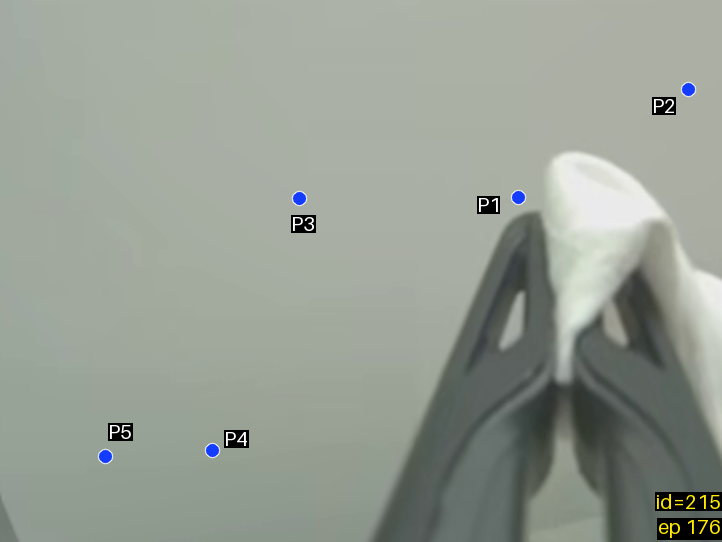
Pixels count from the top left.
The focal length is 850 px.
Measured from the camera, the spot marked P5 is 0.671 m away.
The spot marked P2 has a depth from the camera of 0.552 m.
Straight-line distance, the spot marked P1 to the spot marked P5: 0.354 m.
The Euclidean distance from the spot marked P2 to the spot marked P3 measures 0.280 m.
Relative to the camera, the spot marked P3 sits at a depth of 0.587 m.
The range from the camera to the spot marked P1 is 0.583 m.
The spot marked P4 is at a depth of 0.668 m.
